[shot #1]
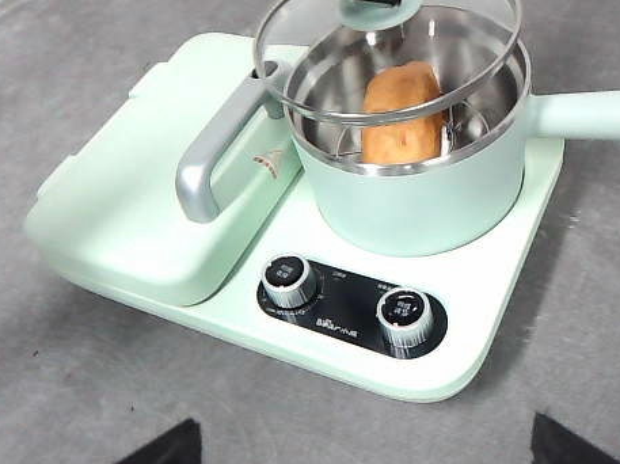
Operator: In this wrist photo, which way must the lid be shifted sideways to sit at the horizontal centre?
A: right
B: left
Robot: B
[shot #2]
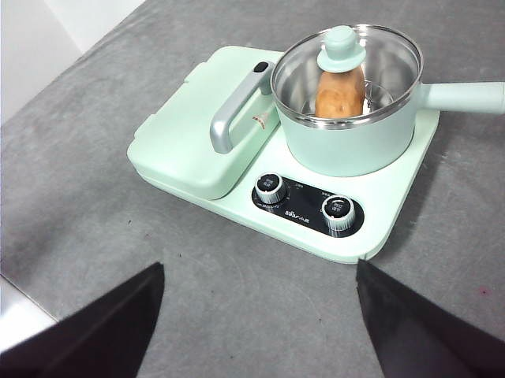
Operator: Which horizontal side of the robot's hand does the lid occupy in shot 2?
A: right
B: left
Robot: B
